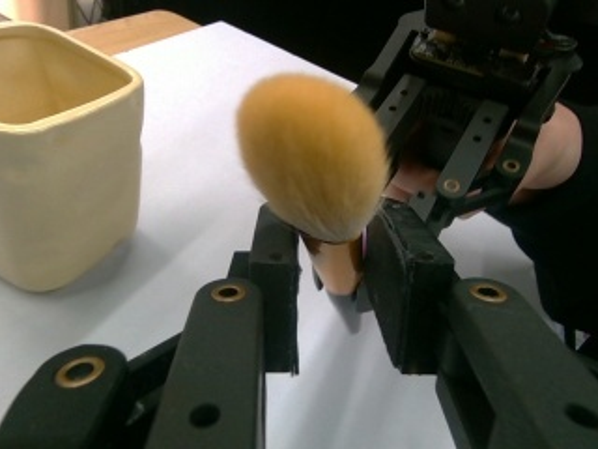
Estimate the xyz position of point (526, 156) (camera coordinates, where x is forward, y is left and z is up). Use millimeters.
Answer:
(141, -79, 24)

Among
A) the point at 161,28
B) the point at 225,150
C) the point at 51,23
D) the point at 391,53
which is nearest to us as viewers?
the point at 391,53

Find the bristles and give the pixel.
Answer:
[313, 154]

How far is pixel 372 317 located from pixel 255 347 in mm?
232

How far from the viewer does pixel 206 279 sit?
0.261 m

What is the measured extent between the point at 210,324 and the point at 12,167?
0.142 meters

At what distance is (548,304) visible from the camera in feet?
0.972

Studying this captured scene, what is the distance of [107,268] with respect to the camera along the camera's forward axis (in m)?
0.245

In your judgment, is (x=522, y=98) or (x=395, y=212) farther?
(x=522, y=98)

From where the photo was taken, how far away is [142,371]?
6.3 cm

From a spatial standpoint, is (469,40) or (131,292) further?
(131,292)

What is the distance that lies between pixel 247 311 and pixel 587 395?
0.155ft

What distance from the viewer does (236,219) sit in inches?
12.15

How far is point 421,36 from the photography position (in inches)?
6.84

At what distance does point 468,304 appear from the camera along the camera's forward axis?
0.220 ft

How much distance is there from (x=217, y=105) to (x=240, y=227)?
17.4 cm

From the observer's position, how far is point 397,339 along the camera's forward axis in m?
0.080

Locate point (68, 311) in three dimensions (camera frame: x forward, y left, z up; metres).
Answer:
(0.218, 0.126, -0.047)
